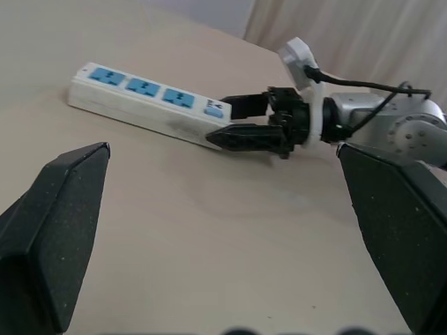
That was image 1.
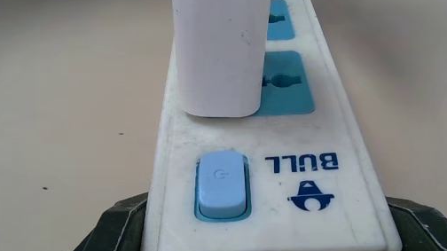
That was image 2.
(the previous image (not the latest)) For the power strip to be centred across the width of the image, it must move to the right.
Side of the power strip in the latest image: right.
